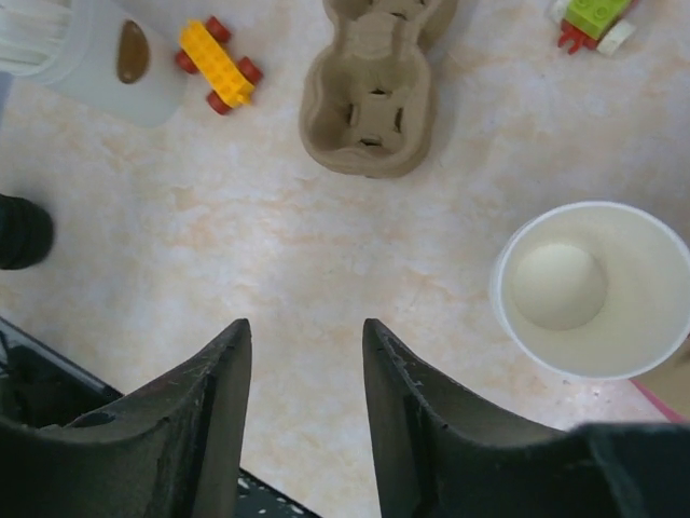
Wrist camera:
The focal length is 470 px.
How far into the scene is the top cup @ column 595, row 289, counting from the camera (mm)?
327 millimeters
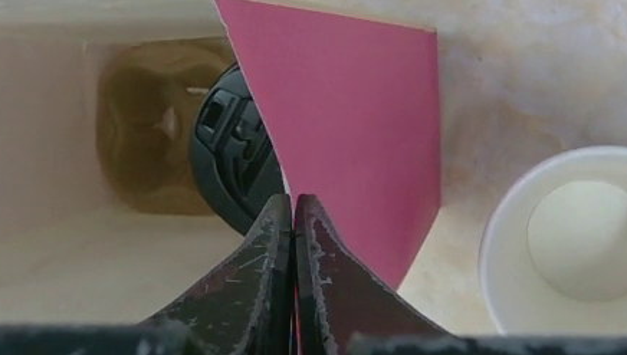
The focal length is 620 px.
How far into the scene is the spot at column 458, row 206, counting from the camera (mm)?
378 millimeters
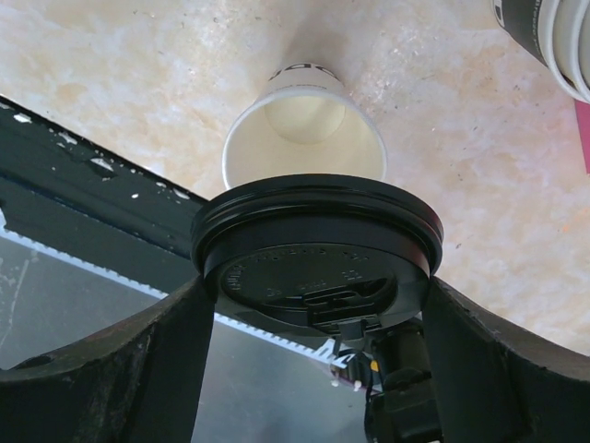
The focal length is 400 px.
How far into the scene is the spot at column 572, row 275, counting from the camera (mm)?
402 millimeters
